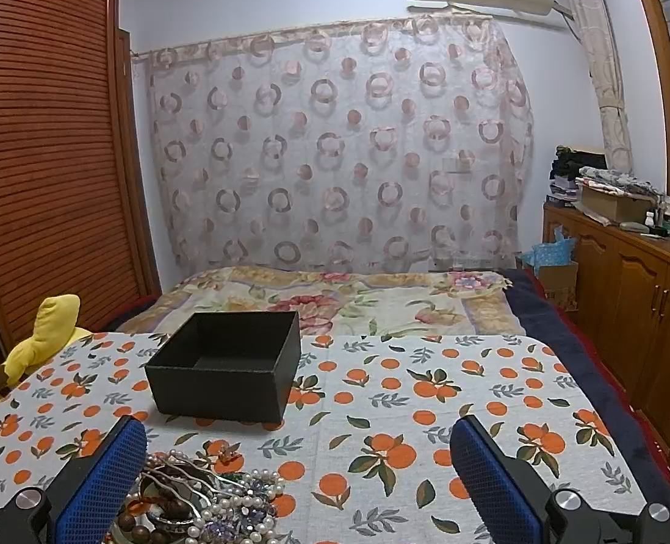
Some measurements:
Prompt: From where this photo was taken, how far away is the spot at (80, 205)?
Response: Approx. 40.3 in.

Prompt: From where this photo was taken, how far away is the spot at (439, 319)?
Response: Approx. 45.2 in.

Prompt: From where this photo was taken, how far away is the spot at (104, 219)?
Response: Approx. 45.5 in.

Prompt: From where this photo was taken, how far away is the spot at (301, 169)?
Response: Approx. 84.8 in.

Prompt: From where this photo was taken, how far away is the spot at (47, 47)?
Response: Approx. 29.9 in.

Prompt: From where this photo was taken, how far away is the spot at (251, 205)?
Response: Approx. 88.0 in.

